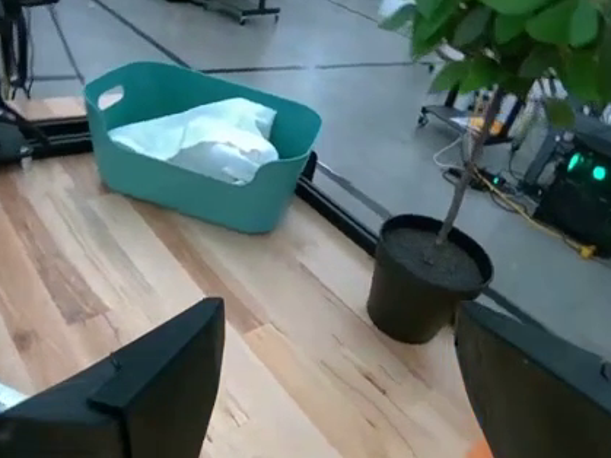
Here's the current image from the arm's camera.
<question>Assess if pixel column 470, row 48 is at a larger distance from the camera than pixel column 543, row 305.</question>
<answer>no</answer>
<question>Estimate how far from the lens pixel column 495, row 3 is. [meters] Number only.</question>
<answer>0.27</answer>
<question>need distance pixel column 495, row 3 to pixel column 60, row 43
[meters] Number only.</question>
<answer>3.77</answer>
